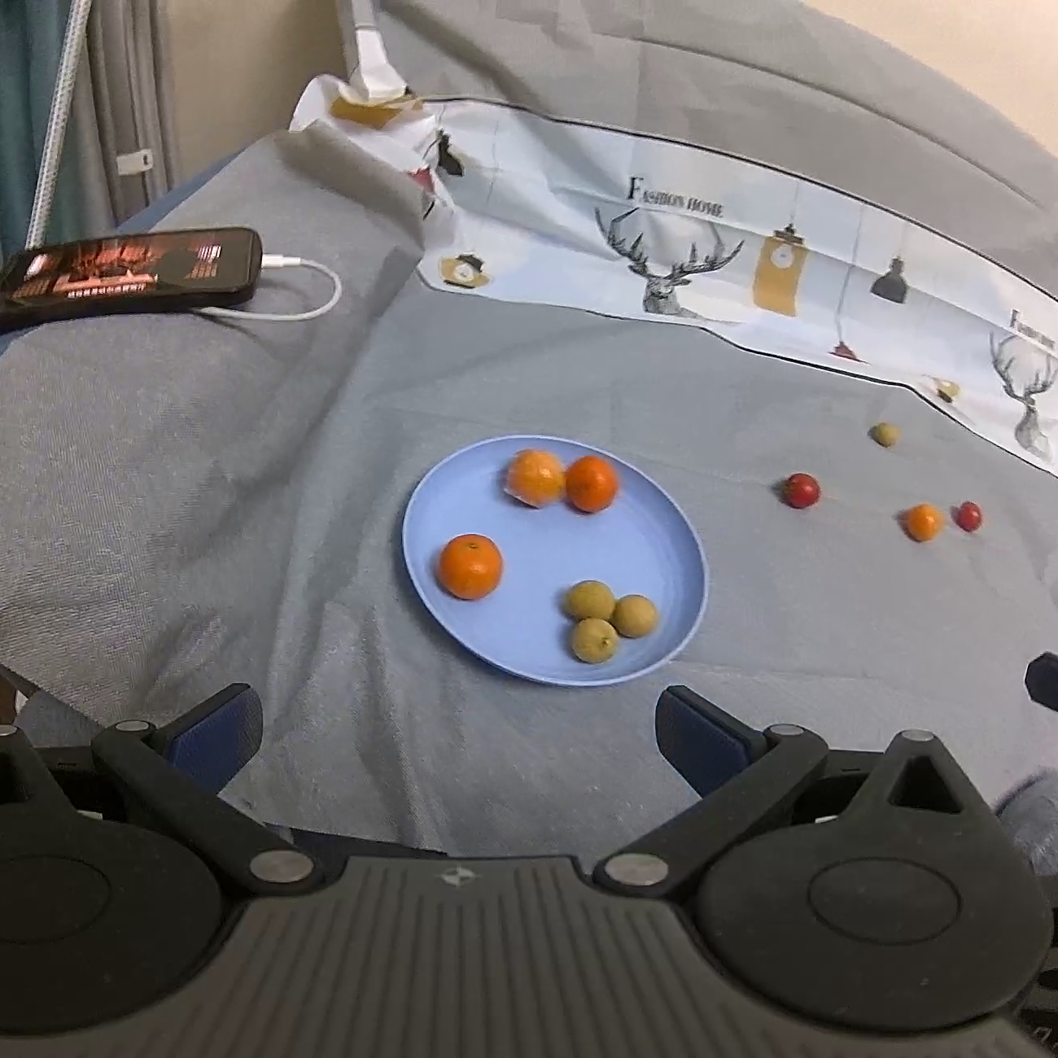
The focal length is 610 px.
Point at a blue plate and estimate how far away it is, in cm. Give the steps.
Pixel: (640, 545)
Endpoints: (405, 511), (703, 611)
Apparent span = sqrt((703 - 405)**2 + (611 - 511)**2) = 314 px
Physical span ~ 19.7 cm
Distance = focal length * physical span / apparent span = 610 * 19.7 / 314 = 38.3 cm
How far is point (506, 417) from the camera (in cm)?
48.0
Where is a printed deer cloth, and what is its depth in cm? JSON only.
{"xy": [541, 211], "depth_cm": 62.7}
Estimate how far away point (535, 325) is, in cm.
56.6
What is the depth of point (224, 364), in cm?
27.4
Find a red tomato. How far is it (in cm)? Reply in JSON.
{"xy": [798, 490], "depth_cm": 45.0}
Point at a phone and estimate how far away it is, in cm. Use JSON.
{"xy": [206, 266], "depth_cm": 27.9}
